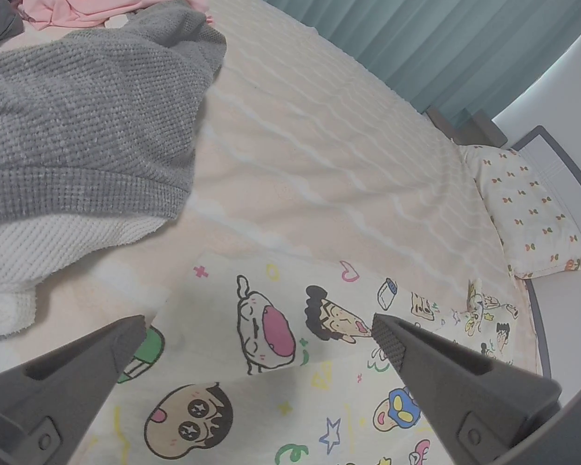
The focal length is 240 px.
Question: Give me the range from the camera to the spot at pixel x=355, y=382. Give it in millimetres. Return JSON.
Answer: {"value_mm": 171}

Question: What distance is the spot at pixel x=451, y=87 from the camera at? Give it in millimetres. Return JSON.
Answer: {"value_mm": 1150}

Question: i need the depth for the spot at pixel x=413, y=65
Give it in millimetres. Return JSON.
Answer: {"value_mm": 1058}

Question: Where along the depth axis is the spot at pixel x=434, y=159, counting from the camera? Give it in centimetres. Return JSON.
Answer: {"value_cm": 64.1}

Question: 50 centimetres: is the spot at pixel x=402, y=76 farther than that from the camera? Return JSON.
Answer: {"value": true}

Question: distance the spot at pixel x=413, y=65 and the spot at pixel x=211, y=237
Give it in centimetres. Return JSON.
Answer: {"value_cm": 145.7}

